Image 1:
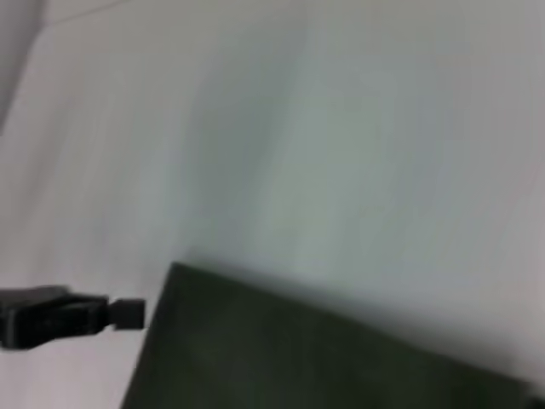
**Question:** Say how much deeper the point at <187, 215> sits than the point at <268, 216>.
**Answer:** 56 mm

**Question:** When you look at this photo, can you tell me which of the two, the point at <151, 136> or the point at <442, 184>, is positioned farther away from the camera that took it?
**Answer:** The point at <151, 136>

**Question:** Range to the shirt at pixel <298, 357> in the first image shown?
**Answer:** 287 mm

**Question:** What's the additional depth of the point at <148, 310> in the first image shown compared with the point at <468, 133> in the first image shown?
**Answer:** 121 mm

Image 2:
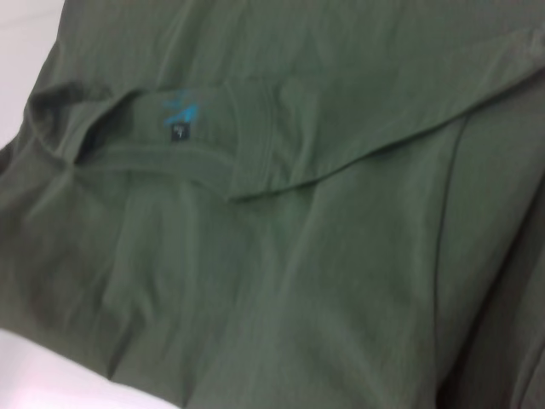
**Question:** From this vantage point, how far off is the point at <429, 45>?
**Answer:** 315 mm

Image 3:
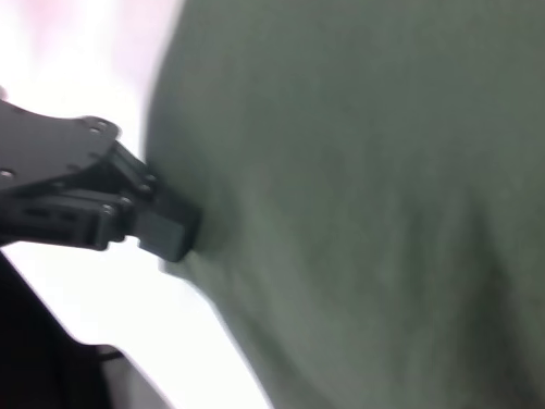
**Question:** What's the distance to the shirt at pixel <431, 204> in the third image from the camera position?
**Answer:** 226 mm

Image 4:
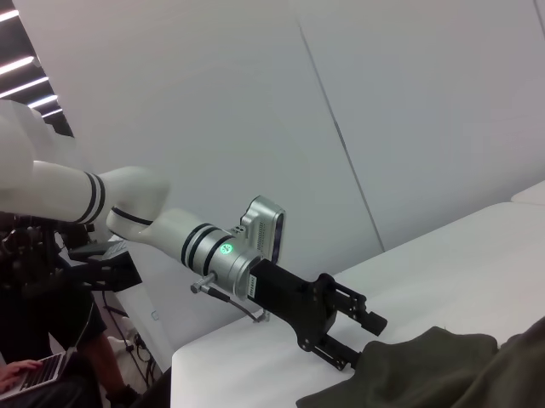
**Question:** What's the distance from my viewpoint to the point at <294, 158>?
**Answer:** 911 mm

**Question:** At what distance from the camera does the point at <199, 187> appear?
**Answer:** 877 mm

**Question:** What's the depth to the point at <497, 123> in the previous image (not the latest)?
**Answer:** 211 mm

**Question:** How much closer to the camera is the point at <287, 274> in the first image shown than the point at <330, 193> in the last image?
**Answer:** 588 mm

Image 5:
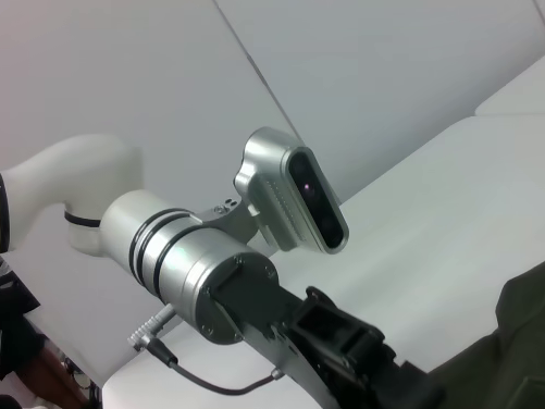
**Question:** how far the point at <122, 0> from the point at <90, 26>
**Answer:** 53 mm

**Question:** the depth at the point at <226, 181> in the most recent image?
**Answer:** 940 mm

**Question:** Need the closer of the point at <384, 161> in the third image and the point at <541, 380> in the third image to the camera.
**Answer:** The point at <541, 380> in the third image

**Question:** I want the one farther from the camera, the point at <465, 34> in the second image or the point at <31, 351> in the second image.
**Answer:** The point at <31, 351> in the second image

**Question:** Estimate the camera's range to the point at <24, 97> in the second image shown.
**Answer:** 592 mm

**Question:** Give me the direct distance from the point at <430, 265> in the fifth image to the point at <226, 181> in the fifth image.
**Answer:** 400 mm

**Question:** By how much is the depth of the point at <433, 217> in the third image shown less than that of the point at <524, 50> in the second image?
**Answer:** 56 mm

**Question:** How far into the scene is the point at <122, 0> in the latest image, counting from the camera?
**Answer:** 860 mm

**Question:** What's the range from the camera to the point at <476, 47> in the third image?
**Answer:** 218 mm

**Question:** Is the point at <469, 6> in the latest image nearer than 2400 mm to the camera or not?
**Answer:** Yes

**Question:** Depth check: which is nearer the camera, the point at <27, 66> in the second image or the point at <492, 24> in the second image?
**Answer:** The point at <492, 24> in the second image

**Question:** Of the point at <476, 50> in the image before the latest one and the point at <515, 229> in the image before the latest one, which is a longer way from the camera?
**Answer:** The point at <476, 50> in the image before the latest one

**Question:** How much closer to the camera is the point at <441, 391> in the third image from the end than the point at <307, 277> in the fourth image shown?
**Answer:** 716 mm

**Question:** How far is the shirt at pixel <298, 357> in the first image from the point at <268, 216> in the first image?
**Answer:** 114 mm

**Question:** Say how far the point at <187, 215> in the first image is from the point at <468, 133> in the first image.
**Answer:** 230 mm

